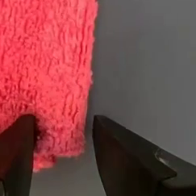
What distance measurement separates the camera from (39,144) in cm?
10.7

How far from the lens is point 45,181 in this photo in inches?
4.62

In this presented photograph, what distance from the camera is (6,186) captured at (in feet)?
0.193

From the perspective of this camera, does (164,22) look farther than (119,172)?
Yes

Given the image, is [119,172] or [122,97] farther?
[122,97]

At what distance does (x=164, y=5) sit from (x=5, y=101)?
0.079m

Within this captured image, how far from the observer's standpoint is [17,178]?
0.234ft

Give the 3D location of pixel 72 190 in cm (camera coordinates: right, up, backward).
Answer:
(-1.2, -4.1, -11.9)

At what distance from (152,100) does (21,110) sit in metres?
0.056

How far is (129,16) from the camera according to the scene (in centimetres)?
11.5

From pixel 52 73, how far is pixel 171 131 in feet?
0.187

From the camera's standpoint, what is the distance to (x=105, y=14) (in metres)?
0.114

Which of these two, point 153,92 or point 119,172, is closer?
point 119,172

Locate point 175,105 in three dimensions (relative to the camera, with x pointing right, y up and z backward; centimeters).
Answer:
(3.2, -0.3, -12.2)

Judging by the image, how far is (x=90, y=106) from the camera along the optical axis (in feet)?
0.382

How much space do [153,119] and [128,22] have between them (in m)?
0.043

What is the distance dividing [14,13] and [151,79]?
0.211ft

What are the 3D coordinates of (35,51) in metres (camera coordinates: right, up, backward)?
(-0.026, 0.019, -0.105)

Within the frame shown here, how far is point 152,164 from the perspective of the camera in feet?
0.235

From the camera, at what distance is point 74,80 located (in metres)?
0.109

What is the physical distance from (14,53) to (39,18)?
0.018m
